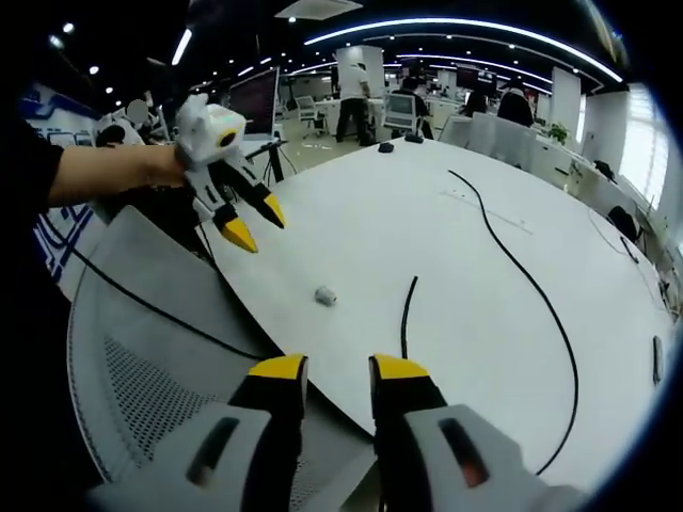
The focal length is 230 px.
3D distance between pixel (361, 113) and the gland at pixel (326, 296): 387.1 centimetres.
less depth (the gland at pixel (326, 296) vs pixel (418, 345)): Pixel (418, 345).
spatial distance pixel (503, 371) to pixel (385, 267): 26.3 centimetres.
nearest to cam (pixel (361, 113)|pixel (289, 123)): Pixel (361, 113).
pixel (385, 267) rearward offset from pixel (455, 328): 10.2 centimetres.
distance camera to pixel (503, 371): 22.1 centimetres.
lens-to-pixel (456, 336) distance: 27.7 centimetres.
